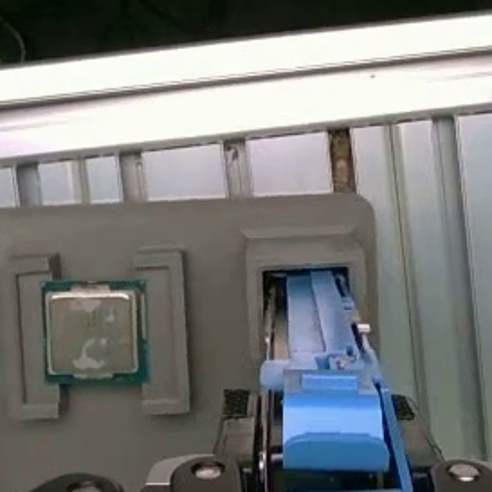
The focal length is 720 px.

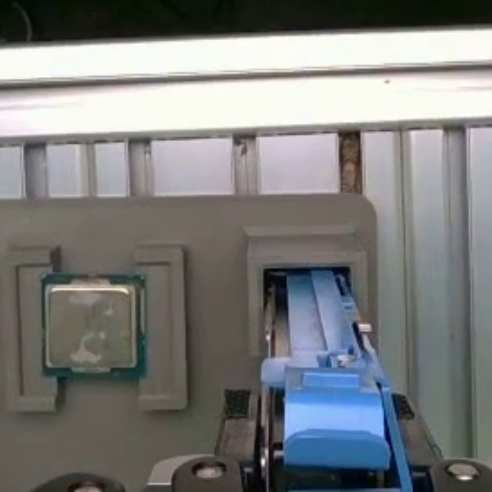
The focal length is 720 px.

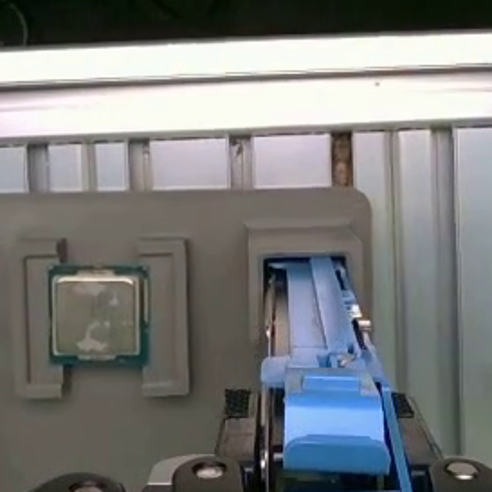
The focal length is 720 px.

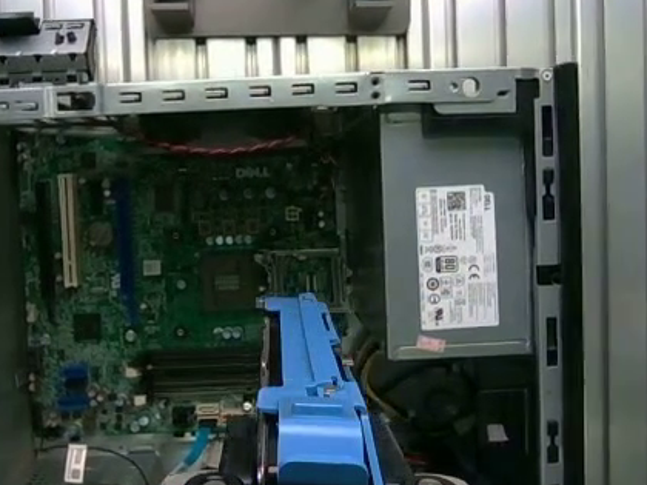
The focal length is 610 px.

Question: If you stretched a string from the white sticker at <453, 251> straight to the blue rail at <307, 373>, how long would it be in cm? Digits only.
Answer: 19.0

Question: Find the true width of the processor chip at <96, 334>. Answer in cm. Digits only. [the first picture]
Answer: 3.6

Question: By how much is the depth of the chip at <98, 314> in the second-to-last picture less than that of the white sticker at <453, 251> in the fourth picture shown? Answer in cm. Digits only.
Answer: 6.8

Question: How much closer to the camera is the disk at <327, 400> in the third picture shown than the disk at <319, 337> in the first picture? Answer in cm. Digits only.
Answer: 4.4

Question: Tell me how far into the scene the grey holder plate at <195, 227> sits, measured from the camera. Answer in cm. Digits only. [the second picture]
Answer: 26.2

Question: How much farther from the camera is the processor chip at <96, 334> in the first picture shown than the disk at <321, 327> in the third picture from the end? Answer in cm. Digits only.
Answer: 7.8

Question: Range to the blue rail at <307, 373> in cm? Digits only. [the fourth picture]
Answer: 16.4

